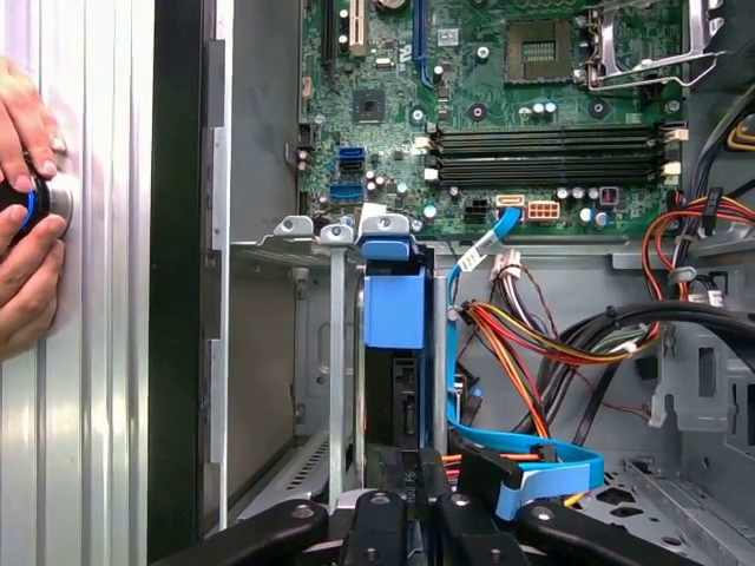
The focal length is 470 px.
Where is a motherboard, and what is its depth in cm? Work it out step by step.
Location: (450, 112)
Endpoints: (300, 119), (682, 119)
Size in the image = 682 - 300 = 382 px
Real size ≈ 24.6 cm
Distance = focal length · real size / size in the image = 470 · 24.6 / 382 = 30.3 cm
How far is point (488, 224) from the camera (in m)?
0.305
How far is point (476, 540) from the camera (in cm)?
8.7
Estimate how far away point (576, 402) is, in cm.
30.7
